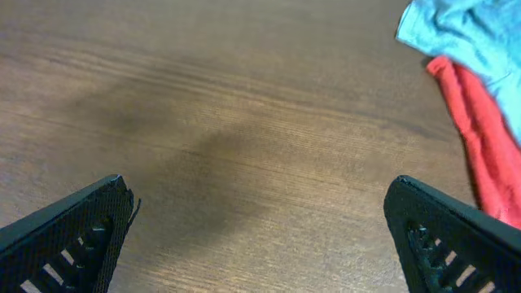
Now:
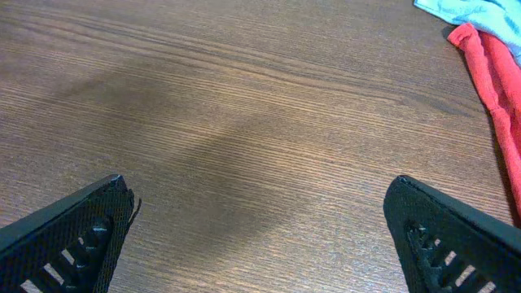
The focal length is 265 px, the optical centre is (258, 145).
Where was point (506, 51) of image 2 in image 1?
[477, 82]
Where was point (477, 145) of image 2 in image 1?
[452, 166]
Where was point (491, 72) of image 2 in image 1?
[464, 99]
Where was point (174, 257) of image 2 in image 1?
[180, 267]
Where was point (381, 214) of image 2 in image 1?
[365, 227]
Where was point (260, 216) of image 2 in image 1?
[257, 230]
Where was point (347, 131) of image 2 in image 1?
[335, 153]
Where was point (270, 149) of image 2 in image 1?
[266, 169]
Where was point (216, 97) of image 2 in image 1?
[218, 122]
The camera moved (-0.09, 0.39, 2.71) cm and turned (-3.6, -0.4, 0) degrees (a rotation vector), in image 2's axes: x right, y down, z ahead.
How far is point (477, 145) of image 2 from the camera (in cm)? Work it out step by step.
Match in image 1: (452, 166)
Lens distortion: small
With the camera's turn undone = (452, 166) rotated by (3.6, 0.4, 0) degrees = (454, 149)
Disparity in x = 454 - 477 = -23 px
Pixels from centre = 454 - 258 = 196 px
Depth = (focal length * move right - pixels from centre * move ahead) / disparity = (265 * (-0.09) - 196 * 2.71) / (-23) = (-23.85 - 531.16) / (-23) = -555.01 / (-23) = 24.1 cm
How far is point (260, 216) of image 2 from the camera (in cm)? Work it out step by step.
Match in image 1: (257, 230)
Lens distortion: small
With the camera's turn undone = (257, 230) rotated by (3.6, 0.4, 0) degrees = (259, 212)
Disparity in y = 212 - 216 = -4 px, too small to triangulate
Depth ≈ 20.3 cm
